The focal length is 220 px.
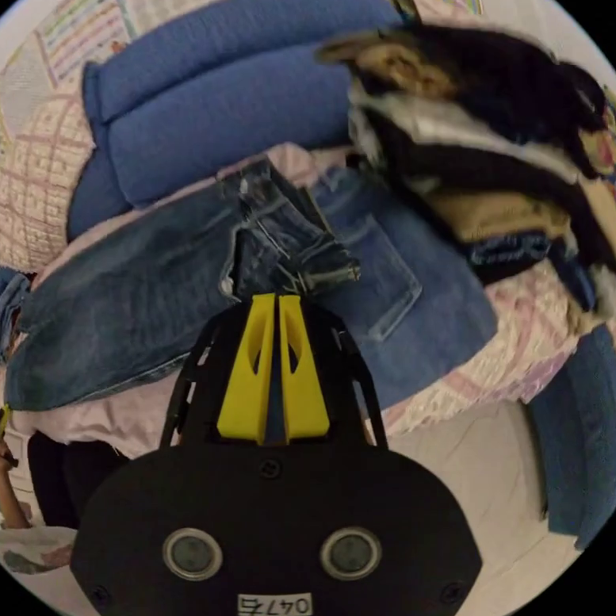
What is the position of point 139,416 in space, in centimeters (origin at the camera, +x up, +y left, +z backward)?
(-21.9, 32.5, -32.7)

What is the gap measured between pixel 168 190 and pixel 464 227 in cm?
91.3

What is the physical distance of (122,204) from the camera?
2.256ft

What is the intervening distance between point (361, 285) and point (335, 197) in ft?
0.76

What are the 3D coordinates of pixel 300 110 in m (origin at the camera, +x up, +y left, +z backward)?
(0.633, 0.009, -0.545)

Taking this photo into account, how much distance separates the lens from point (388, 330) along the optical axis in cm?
30.0

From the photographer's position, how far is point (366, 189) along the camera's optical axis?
1.366ft

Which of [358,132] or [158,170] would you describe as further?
[158,170]

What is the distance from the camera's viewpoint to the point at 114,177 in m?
0.60

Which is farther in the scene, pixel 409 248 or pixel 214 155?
pixel 214 155

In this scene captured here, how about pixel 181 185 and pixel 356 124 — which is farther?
pixel 181 185

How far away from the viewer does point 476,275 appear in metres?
0.31

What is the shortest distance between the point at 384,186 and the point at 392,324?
0.28 m

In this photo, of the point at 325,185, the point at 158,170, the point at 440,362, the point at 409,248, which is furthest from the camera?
the point at 158,170

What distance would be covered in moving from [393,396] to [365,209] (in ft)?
1.10

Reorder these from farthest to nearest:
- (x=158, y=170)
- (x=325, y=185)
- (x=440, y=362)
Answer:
(x=158, y=170), (x=325, y=185), (x=440, y=362)

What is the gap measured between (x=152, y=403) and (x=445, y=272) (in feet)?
1.84

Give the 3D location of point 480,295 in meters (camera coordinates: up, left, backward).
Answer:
(0.017, -0.273, -0.292)

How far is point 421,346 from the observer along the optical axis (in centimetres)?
28.6

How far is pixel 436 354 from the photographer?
0.918ft

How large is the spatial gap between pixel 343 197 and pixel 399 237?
0.543ft

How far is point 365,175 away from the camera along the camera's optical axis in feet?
1.40

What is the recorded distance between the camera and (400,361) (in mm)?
282
